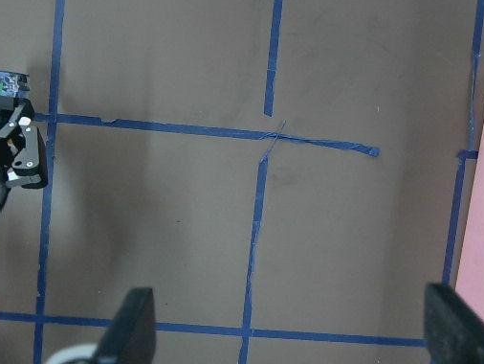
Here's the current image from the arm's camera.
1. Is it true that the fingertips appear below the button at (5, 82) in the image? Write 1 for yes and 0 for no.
1
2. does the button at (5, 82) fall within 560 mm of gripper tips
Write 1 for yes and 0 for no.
1
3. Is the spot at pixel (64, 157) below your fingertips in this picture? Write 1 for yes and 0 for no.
0
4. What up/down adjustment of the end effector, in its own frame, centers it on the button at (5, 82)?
80 mm up
